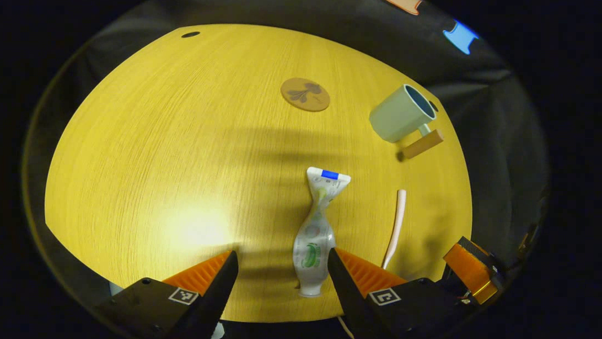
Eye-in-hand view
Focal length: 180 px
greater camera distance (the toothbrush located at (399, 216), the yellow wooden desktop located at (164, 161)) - the toothbrush
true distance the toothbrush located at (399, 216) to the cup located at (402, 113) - 6.8 inches
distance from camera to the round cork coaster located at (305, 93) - 9.8 inches
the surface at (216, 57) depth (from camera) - 8.7 inches
